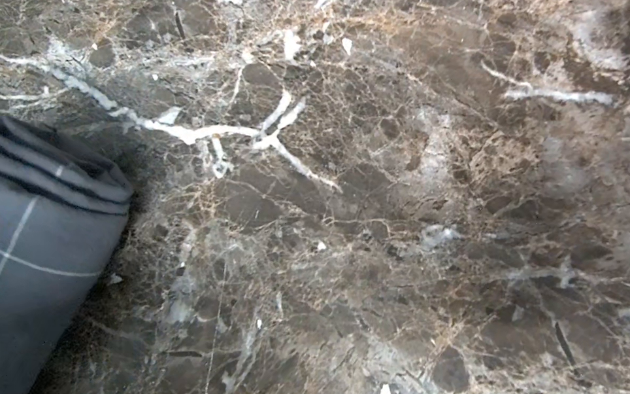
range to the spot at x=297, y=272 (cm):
21.7
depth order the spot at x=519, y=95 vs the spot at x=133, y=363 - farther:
spot at x=133, y=363
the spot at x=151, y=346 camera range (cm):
23.8
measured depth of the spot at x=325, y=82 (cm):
22.7
